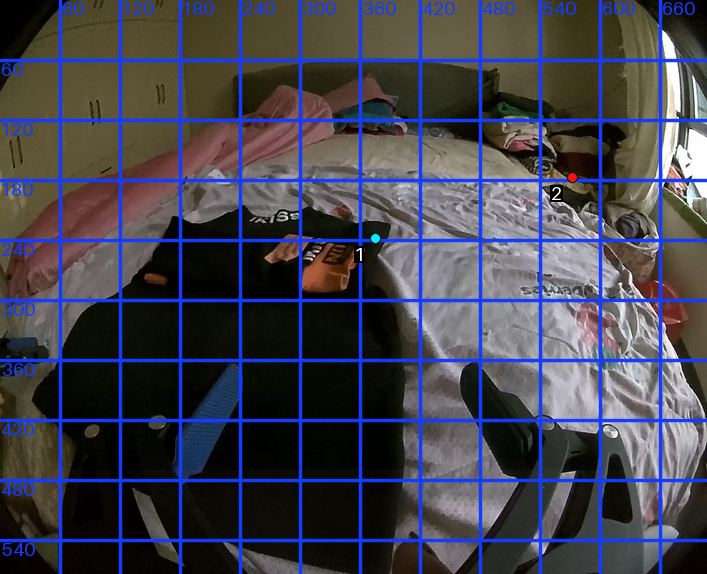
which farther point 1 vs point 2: point 2
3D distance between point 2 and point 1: 163 centimetres
